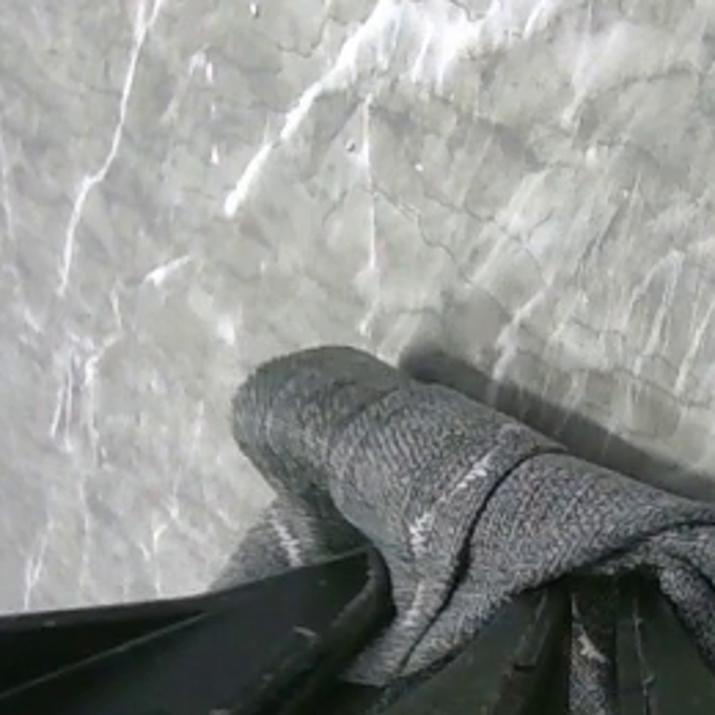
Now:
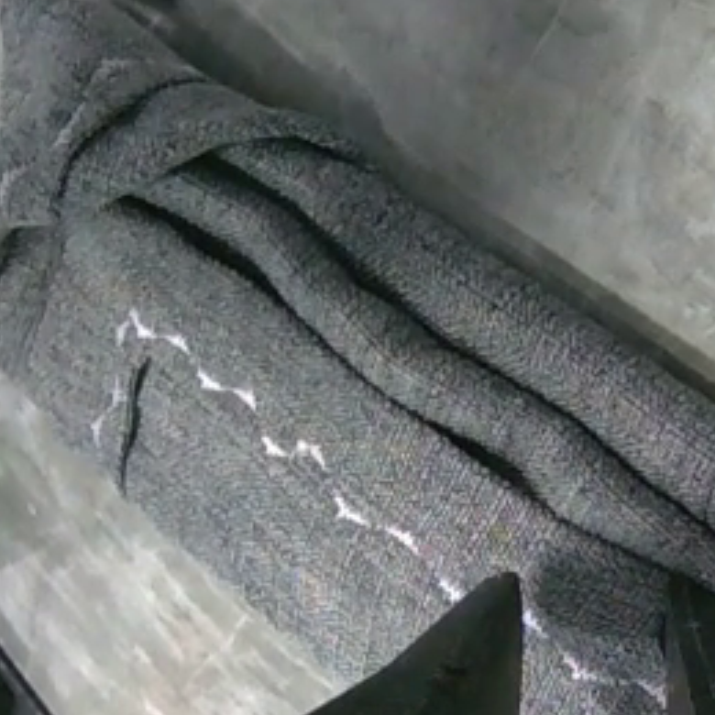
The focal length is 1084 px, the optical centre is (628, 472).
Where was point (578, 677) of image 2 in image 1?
out of view
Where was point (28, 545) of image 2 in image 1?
out of view
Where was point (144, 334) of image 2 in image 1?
out of view
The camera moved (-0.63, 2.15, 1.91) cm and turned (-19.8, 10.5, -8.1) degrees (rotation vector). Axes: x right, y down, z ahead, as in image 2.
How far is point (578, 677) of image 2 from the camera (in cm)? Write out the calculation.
Same point in image 1: out of view, so can't triangulate
Estimated depth ≈ 15.7 cm
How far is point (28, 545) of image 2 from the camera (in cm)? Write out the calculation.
Same point in image 1: out of view, so can't triangulate
Estimated depth ≈ 33.4 cm
